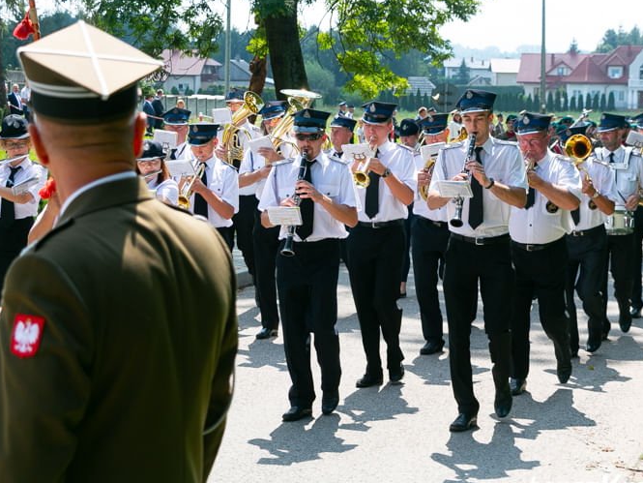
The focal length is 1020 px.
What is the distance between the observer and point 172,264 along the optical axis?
2.30m

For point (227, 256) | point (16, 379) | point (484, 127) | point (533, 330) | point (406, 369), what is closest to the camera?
point (16, 379)

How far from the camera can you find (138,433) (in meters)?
2.22

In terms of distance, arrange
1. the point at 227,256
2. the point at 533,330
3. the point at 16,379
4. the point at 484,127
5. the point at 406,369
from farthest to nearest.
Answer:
the point at 533,330 → the point at 406,369 → the point at 484,127 → the point at 227,256 → the point at 16,379

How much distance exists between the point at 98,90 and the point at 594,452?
17.6 feet

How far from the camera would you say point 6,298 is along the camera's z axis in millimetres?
2149

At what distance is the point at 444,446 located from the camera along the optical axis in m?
6.85

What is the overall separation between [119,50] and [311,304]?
5348 mm

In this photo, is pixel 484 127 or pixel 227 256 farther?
pixel 484 127

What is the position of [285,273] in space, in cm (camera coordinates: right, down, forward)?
(-27, 24, 761)

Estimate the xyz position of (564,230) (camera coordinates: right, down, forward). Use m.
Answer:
(2.03, -0.09, 8.51)

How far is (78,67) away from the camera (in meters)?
2.24

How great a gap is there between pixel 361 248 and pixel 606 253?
2.73 meters

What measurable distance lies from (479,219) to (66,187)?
519 cm

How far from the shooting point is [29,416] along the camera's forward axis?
6.82 feet

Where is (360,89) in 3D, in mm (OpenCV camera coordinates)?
(1046, -4103, 27465)

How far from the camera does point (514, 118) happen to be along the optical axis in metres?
15.7

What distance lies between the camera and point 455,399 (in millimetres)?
7324

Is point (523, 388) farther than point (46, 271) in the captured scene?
Yes

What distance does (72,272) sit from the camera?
2108 millimetres

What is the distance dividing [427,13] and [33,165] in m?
19.8

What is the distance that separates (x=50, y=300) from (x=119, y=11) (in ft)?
67.0
